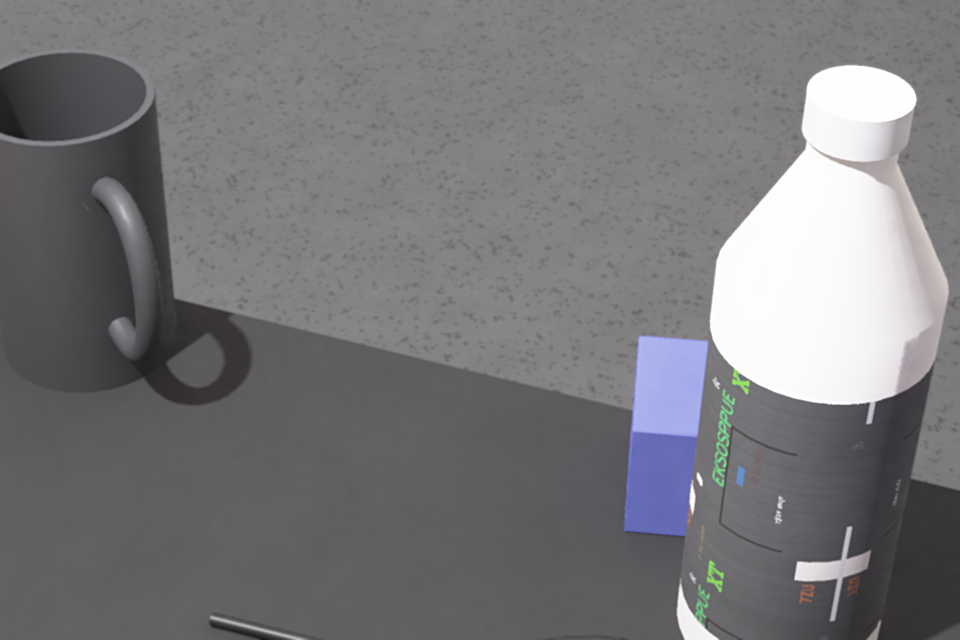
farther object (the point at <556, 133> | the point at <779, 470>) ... point at <556, 133>
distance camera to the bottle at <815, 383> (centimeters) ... 57.4
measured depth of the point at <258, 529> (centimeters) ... 71.2
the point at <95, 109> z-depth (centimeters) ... 76.8
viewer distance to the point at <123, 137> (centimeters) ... 71.3
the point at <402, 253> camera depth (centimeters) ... 208.3
